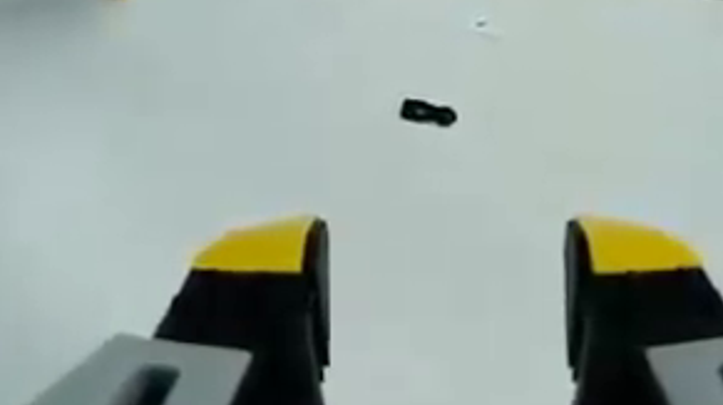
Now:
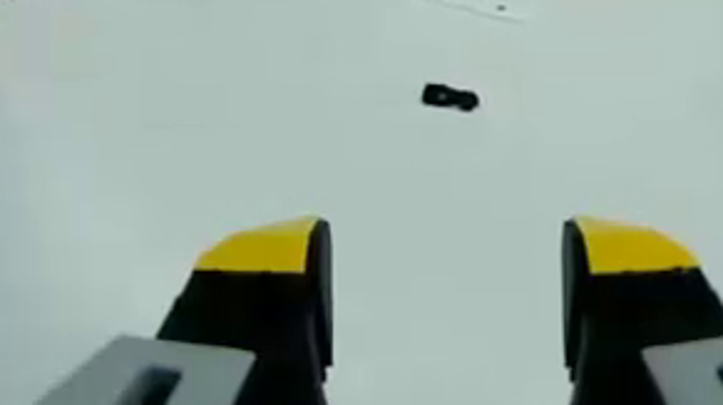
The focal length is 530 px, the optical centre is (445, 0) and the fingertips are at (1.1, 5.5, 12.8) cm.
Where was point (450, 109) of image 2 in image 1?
[429, 124]
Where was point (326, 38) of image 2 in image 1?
[311, 52]
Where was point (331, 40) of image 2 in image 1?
[316, 55]
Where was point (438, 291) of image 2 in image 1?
[422, 298]
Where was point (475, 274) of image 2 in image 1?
[458, 282]
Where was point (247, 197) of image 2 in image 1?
[234, 204]
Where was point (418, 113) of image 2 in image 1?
[398, 127]
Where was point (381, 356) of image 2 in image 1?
[376, 359]
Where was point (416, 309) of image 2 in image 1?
[402, 314]
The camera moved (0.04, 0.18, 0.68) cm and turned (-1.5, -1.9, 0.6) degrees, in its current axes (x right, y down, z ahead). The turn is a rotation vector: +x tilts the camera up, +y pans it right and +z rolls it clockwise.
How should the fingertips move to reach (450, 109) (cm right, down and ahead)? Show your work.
Same point in image 1: (429, 124)
Lens distortion: small
Without the rotation = (429, 124) rotated by (1.5, 1.9, -0.6) degrees = (448, 109)
Disparity in x = 448 - 450 = -2 px, too small to triangulate
Depth by eye ≈ 29.8 cm
Right of the camera = (x - centre x) * depth / focal length = (450 - 445) * 29.8 / 530 = 0.3 cm
Down from the camera = (y - centre y) * depth / focal length = (109 - 0) * 29.8 / 530 = 6.1 cm
Offset = (right, down, depth) - fingertips = (0.3, 6.1, 29.8) - (1.1, 5.5, 12.8) = (-0.8, 0.6, 17.0) cm
If I closed now, would that point be between the fingertips? no
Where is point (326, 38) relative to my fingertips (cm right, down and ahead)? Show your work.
Same point in image 1: (311, 52)
Lens distortion: small
Without the rotation = (311, 52) rotated by (1.5, 1.9, -0.6) degrees = (330, 39)
Disparity in x = 330 - 326 = 4 px, too small to triangulate
Depth by eye ≈ 37.1 cm
Right of the camera ≈ -8.5 cm
Down from the camera ≈ 2.7 cm
Offset = (right, down, depth) - fingertips = (-8.5, 2.7, 37.1) - (1.1, 5.5, 12.8) = (-9.6, -2.8, 24.3) cm
If I closed now, would that point be between the fingertips? no
